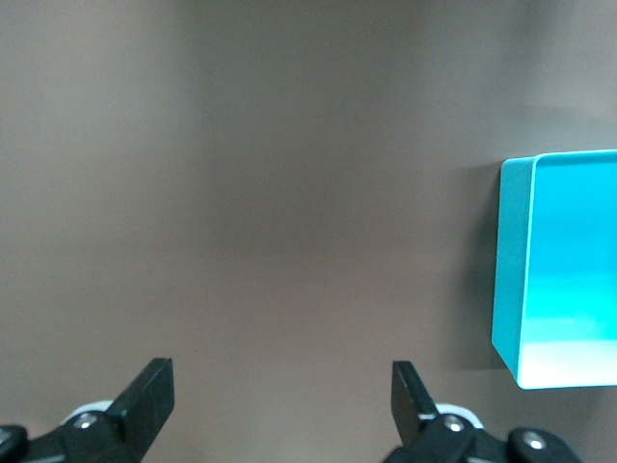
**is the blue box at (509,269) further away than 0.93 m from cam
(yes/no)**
No.

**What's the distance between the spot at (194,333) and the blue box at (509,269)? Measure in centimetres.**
44.1 cm.

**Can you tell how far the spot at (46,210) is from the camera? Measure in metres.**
0.499 m.

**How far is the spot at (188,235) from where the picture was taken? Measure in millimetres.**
505 mm.

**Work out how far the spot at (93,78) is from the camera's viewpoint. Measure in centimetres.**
45.6 cm.

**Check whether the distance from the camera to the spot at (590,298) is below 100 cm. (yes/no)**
Yes.

